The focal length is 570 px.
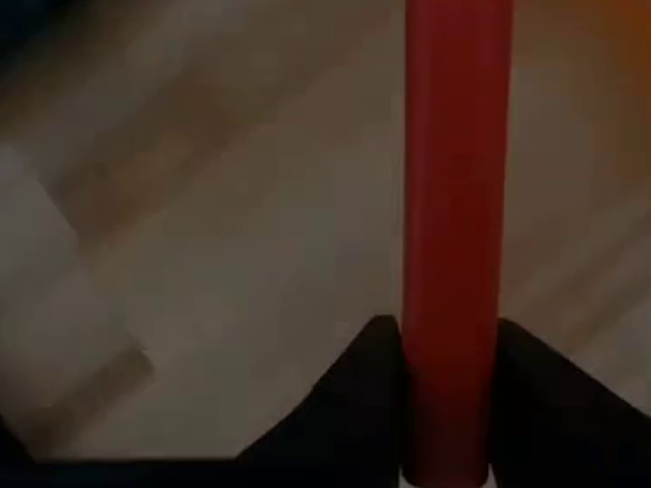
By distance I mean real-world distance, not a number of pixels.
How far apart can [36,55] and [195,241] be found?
79mm

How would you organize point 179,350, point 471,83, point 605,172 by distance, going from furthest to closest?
point 179,350 > point 605,172 > point 471,83

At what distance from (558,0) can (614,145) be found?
4.4 cm

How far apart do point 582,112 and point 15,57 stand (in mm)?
174

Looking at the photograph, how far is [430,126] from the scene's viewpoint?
7.5 centimetres

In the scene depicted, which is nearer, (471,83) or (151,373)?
(471,83)

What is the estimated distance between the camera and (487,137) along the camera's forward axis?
7.4cm

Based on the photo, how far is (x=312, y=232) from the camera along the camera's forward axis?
17.2 cm

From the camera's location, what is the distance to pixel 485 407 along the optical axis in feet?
0.27

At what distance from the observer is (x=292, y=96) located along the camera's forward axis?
172 millimetres

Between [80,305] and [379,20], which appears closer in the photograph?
[379,20]

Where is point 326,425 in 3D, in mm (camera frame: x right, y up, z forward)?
(0, -21, 66)

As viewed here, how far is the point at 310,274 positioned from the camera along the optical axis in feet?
0.57

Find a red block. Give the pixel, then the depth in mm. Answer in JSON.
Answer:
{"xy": [457, 191], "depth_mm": 76}

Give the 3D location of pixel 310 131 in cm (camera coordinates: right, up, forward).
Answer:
(-0.4, 3.3, 17.1)

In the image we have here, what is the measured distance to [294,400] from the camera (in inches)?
6.87

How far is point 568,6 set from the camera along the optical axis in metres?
0.15

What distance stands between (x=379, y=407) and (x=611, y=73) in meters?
0.13
